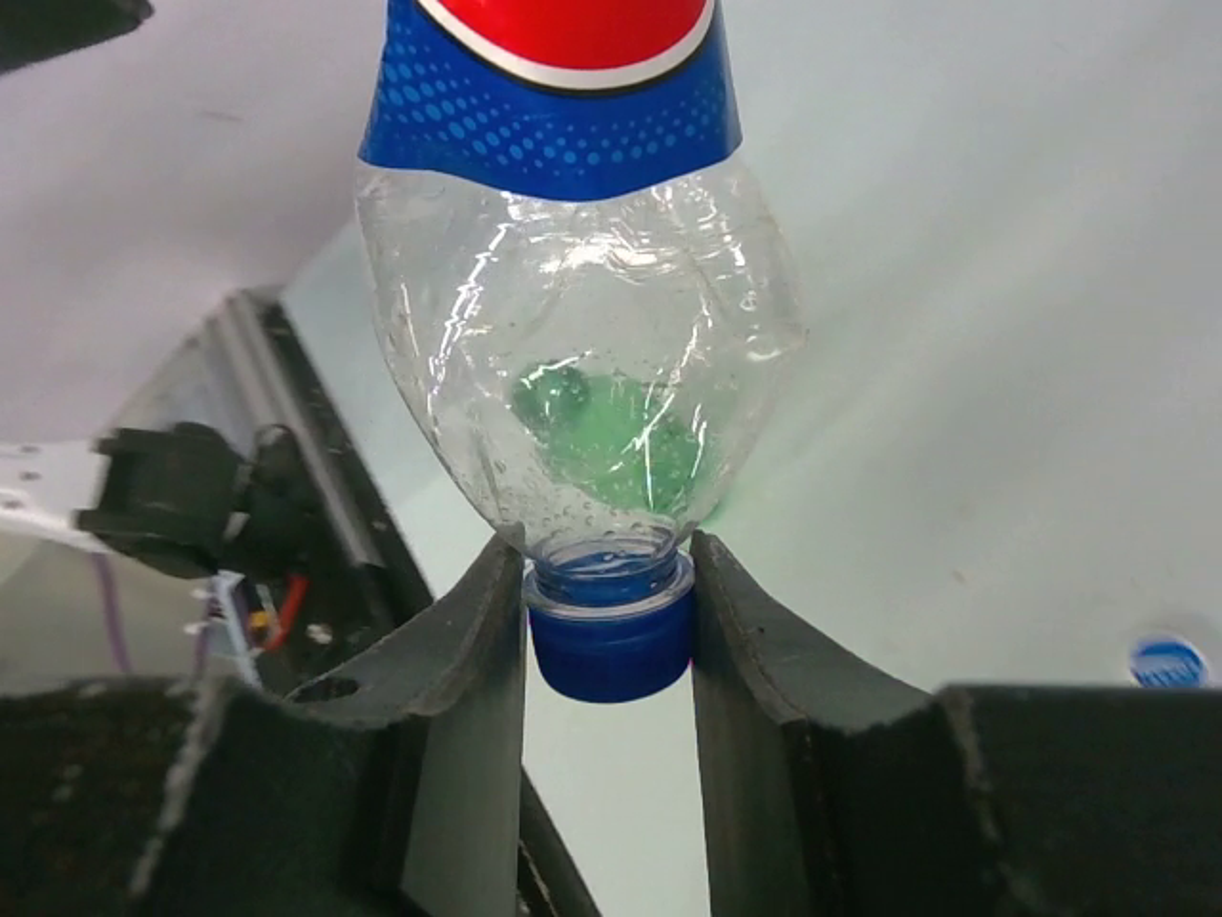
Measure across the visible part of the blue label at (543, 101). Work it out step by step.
Physical span ≈ 4.9 cm
Endpoints: (376, 96), (735, 108)
Span in the image = √((735 - 376)² + (108 - 96)²) = 359 px
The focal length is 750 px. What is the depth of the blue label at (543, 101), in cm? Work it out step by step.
Distance from the camera = focal length · physical span / span in the image = 750 · 4.9 / 359 = 10.2 cm
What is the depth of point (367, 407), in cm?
59.5
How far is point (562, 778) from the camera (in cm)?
41.7
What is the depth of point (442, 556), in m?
0.510
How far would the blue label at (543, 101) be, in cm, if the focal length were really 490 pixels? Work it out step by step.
Distance from the camera = focal length · physical span / span in the image = 490 · 4.9 / 359 = 6.7 cm
